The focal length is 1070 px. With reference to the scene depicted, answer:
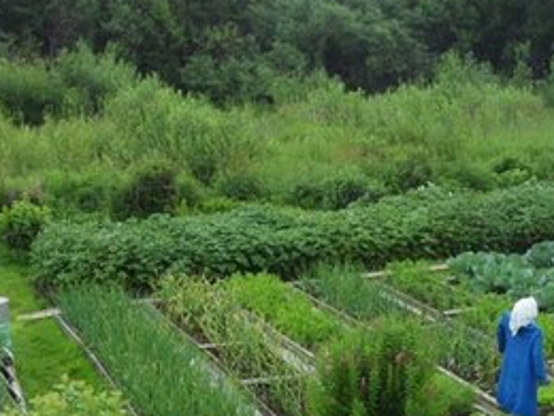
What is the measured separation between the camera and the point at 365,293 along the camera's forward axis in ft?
46.4

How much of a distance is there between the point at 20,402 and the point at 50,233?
265 inches

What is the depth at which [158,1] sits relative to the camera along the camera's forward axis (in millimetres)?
36793

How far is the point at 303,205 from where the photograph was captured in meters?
21.2

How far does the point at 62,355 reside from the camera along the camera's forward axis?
12956 millimetres

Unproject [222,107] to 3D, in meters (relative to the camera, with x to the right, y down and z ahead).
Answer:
(-1.80, -3.32, 35.57)

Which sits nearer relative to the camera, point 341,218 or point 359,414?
point 359,414

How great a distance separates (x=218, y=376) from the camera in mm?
10917

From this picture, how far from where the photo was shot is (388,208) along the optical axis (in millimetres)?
18728

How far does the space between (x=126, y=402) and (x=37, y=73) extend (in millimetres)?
19643

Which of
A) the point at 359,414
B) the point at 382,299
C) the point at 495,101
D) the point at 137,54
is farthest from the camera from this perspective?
the point at 137,54

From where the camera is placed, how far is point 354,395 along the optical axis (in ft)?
30.0

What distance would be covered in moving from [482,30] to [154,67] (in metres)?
15.7

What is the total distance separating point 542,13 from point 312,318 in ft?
117

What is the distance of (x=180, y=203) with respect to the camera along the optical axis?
20.0m

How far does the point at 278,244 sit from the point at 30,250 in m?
4.22

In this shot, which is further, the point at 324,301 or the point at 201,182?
the point at 201,182

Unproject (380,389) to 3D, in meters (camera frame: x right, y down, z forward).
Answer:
(0.88, 1.54, 9.18)

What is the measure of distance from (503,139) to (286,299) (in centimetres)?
1284

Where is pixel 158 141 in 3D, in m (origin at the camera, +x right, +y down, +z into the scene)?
(-2.50, -1.39, 22.59)

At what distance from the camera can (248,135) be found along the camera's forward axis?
2309cm

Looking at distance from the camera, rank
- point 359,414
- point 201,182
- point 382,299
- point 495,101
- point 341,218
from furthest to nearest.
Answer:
point 495,101
point 201,182
point 341,218
point 382,299
point 359,414

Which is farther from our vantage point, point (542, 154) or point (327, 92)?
point (327, 92)
